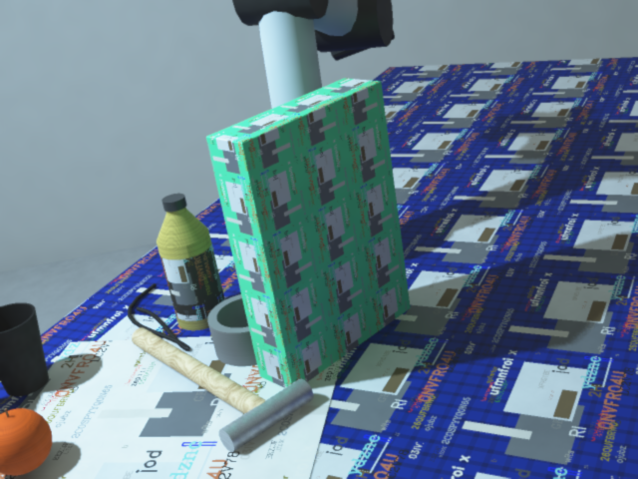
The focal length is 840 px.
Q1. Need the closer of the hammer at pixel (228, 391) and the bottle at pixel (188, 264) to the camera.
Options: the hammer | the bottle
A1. the hammer

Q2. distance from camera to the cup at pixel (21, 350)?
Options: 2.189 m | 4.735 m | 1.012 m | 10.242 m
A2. 1.012 m

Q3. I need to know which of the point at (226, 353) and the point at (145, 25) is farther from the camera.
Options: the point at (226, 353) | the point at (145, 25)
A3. the point at (145, 25)

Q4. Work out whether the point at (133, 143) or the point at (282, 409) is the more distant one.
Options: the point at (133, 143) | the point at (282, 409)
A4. the point at (133, 143)

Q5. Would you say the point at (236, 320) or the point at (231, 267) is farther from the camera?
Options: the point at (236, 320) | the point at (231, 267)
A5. the point at (231, 267)

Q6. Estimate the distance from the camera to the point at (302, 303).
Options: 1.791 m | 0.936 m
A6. 0.936 m

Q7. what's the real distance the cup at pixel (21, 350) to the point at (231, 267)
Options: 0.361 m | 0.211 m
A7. 0.361 m

